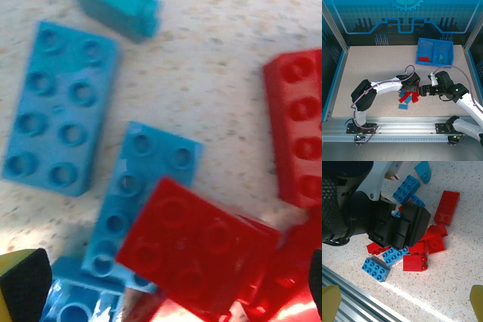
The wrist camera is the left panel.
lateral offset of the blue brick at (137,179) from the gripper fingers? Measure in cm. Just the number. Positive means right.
-1.7

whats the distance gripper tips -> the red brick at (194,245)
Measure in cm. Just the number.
0.9

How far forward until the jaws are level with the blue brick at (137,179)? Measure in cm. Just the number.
3.1

